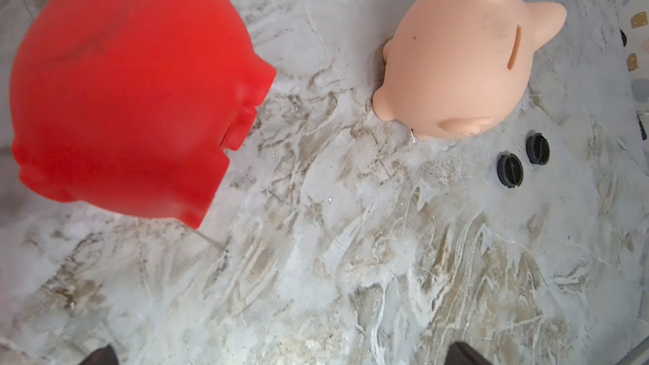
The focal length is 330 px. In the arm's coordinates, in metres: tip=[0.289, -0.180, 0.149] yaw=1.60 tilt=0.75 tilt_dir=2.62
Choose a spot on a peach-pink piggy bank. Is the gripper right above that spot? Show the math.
Peach-pink piggy bank: pixel (467, 37)
Going straight down, the gripper lands at: (193, 288)
Offset right in the image ~ 0.159 m
Offset up in the image ~ 0.155 m
Image right, in the arm's axes = (cos(yaw), sin(yaw)) = (cos(1.60), sin(1.60)) = (-0.029, 1.000)
Image up, in the arm's axes = (-sin(yaw), cos(yaw)) = (-1.000, -0.029)
Move = offset right * image right + offset up * image up = 0.159 * (-0.029, 1.000) + 0.155 * (-1.000, -0.029) = (-0.160, 0.155) m
New position = tip + move = (0.289, -0.180) + (-0.160, 0.155) = (0.129, -0.025) m
Length of the move = sqrt((-0.160)**2 + 0.155**2) = 0.223 m
Lined up (within 0.02 m)? 0.223 >= 0.02, so no
